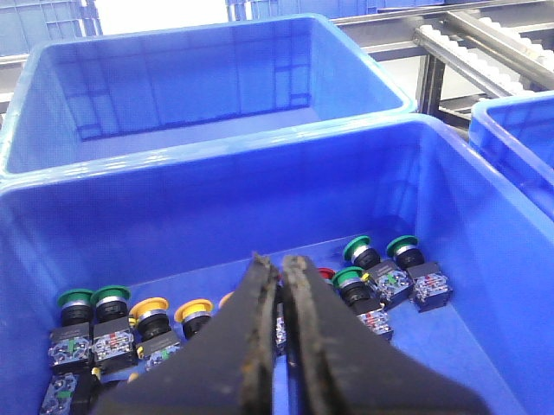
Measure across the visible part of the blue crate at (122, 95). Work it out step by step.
Real size ≈ 43.0 cm
Edge pixels: (8, 111), (381, 70)
Size in pixels = √((381 − 8)² + (111 − 70)²) = 375 px
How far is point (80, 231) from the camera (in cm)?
40.7
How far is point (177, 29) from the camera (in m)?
0.636
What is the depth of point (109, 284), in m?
0.462
